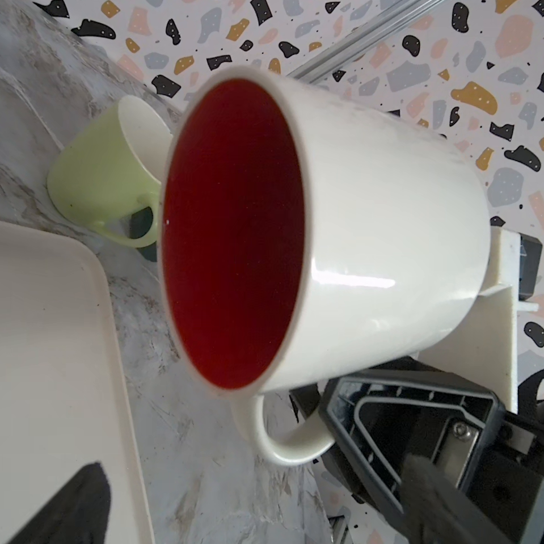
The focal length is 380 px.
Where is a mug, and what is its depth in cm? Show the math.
Position in the image: (104, 175)
Opposite edges: (99, 233), (117, 102)
Apparent span = √((117 - 99)² + (233 - 102)²) = 132 px
Physical span ≈ 11.4 cm
Depth = focal length · physical span / apparent span = 380 · 11.4 / 132 = 32.8 cm
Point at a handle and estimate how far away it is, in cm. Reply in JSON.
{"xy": [308, 440], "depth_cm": 13.6}
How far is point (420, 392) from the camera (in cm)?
15.8
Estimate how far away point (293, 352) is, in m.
0.08
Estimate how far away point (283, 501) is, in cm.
50.5
